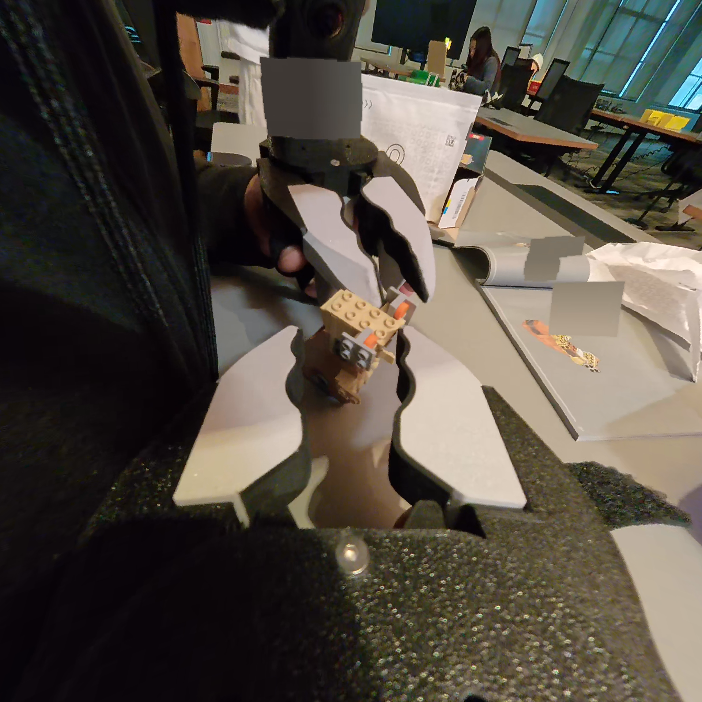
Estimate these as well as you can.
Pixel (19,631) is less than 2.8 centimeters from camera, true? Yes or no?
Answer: No
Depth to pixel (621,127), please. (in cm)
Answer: Roughly 342.4 centimeters from the viewpoint.
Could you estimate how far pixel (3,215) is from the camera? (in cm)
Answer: It's about 6.1 centimeters away.
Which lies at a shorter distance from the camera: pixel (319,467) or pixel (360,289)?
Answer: Pixel (360,289) is nearer the lens.
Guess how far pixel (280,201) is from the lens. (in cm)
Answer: Roughly 16.1 centimeters from the viewpoint.
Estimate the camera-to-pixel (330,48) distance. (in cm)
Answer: Around 15.9 centimeters.
